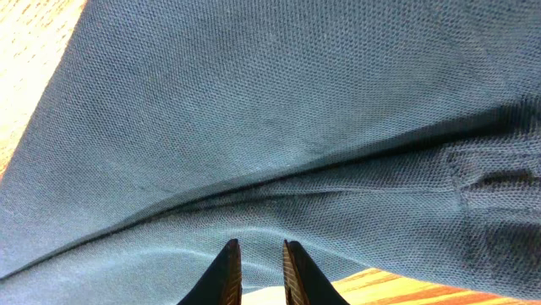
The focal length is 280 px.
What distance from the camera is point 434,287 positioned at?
155 millimetres

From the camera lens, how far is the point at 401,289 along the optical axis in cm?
16.0

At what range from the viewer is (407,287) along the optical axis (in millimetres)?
158

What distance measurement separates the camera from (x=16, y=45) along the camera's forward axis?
0.113 metres

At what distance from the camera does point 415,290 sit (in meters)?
0.159

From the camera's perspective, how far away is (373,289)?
16.3 centimetres

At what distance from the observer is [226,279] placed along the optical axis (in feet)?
0.213
